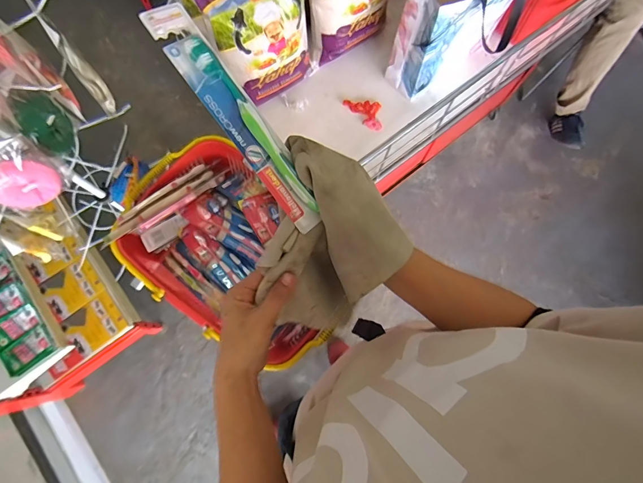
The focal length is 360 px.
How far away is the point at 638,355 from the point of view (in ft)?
0.717

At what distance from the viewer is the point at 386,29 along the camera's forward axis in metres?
1.084

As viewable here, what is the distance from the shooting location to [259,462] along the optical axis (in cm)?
34.9

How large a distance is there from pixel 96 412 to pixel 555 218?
1997 millimetres

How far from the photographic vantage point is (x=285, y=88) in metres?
0.971

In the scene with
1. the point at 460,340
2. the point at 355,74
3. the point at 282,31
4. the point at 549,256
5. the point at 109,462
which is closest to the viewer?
the point at 460,340

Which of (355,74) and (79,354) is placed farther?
(79,354)

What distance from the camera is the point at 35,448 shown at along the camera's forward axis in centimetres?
123.3

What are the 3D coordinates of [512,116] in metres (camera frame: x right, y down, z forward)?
(0.906, -0.593, 1.718)

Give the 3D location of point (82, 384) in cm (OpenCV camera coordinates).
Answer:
(-89.3, 53.3, 135.4)

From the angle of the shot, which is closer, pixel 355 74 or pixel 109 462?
pixel 355 74

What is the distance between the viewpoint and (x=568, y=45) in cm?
164.4

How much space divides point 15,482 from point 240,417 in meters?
1.290

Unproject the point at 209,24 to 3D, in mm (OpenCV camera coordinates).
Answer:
(-228, -443, 739)

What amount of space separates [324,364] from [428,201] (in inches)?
31.05

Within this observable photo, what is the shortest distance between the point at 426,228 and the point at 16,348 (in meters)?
1.399

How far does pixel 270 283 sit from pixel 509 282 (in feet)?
4.490

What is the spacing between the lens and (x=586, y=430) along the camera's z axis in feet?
0.648

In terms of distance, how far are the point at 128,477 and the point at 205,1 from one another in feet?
4.862

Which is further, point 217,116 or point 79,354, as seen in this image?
point 79,354

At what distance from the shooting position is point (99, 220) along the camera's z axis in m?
0.950

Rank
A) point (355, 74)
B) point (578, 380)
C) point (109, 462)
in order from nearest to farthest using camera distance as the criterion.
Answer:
point (578, 380), point (355, 74), point (109, 462)

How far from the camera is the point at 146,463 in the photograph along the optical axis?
127.7cm
